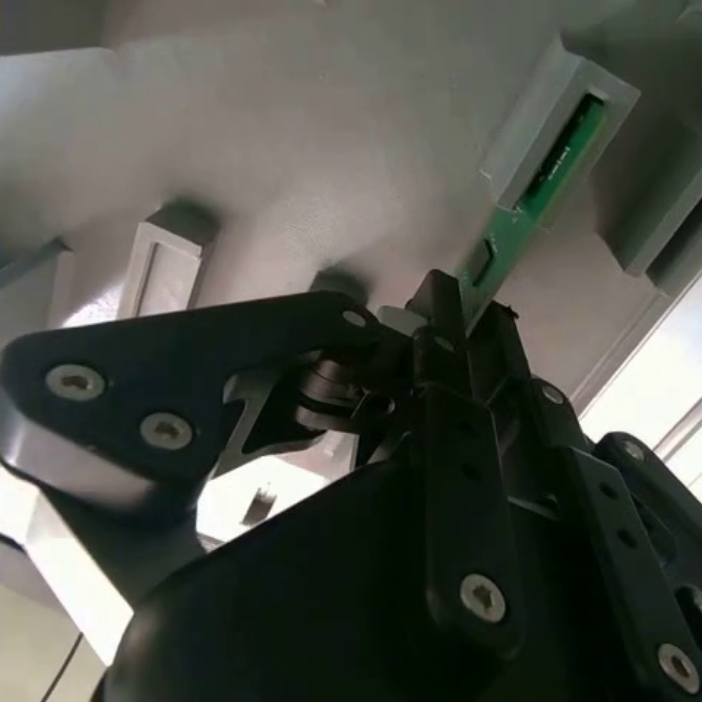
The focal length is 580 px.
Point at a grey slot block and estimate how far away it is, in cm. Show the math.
Location: (566, 76)
Edges: (503, 207), (597, 66)
Size in pixels = sqrt((597 - 503)^2 + (207 - 66)^2) = 169 px
True size: about 3.5 cm
Depth = focal length * true size / size in pixels = 580 * 3.5 / 169 = 12.0 cm
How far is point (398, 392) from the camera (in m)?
0.120
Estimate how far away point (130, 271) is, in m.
0.160
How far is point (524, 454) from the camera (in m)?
0.113
